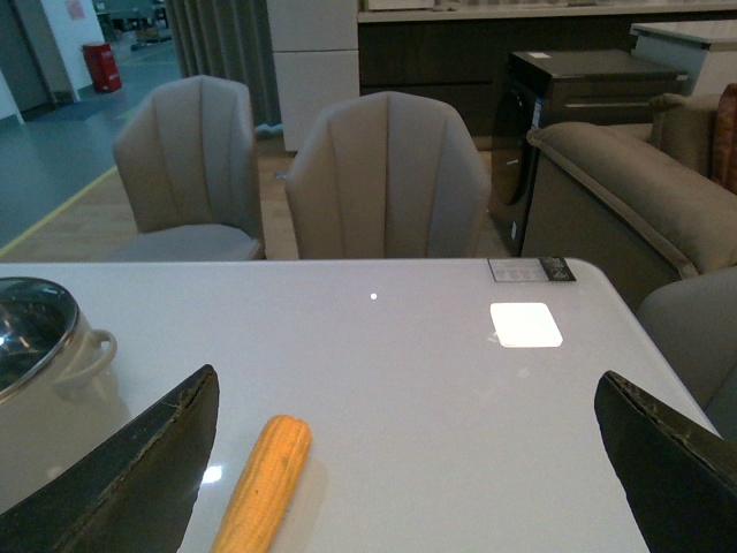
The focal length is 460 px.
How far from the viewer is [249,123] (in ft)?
3.921

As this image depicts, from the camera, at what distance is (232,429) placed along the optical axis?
1.683ft

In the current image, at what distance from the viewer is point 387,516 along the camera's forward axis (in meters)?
0.430

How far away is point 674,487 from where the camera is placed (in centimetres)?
7.8

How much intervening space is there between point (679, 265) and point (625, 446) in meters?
1.098

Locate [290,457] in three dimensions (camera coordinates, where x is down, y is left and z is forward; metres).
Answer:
(0.165, 0.073, 0.427)

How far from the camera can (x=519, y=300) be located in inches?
29.01

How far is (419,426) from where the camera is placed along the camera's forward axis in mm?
522

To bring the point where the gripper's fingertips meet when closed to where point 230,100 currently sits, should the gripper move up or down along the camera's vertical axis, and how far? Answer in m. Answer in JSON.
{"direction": "up", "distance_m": 0.494}

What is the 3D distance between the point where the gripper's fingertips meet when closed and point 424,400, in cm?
47.7

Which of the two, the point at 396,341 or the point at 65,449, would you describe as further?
the point at 396,341

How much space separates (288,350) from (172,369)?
153 mm

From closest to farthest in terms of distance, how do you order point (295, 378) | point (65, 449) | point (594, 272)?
point (65, 449) < point (295, 378) < point (594, 272)

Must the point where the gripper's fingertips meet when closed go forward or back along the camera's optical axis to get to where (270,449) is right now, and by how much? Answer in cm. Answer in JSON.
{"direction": "forward", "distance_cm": 32.5}

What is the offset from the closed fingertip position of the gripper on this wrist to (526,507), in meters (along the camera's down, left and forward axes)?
(0.196, -0.145, 0.340)

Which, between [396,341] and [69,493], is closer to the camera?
[69,493]

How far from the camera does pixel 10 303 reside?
50.1 centimetres

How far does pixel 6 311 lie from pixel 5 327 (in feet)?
0.058

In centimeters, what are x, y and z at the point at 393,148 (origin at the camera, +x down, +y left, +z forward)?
(-29.7, -5.3, 101.6)

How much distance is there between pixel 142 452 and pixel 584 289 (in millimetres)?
794

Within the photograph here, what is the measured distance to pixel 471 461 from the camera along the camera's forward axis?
0.485 metres

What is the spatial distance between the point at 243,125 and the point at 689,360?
1083 mm

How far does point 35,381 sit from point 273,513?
23.4cm

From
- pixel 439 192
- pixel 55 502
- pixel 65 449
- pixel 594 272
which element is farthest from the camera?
pixel 439 192

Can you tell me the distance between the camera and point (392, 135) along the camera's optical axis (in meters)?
1.012

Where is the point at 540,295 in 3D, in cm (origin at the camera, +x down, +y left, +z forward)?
(2.2, -27.9, 74.5)
